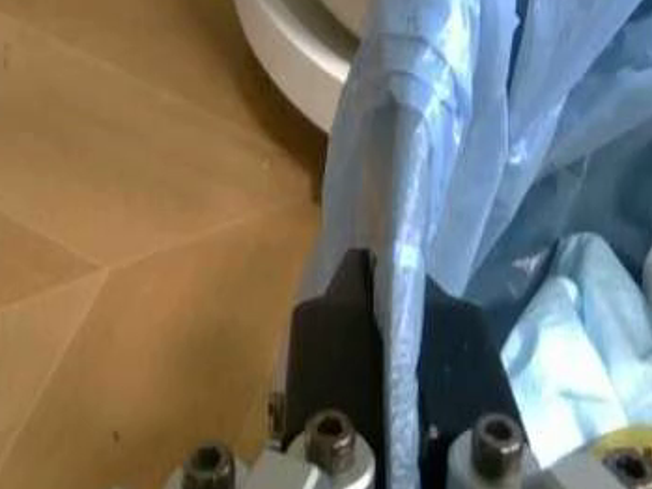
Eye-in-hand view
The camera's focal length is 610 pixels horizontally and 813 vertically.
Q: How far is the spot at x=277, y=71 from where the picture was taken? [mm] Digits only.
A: 460
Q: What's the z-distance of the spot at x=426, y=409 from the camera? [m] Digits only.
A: 0.096
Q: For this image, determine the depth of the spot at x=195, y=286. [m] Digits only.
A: 0.460
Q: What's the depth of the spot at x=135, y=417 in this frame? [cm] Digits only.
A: 41.3
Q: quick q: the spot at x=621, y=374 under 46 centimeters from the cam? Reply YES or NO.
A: YES
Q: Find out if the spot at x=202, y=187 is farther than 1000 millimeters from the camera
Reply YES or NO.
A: NO
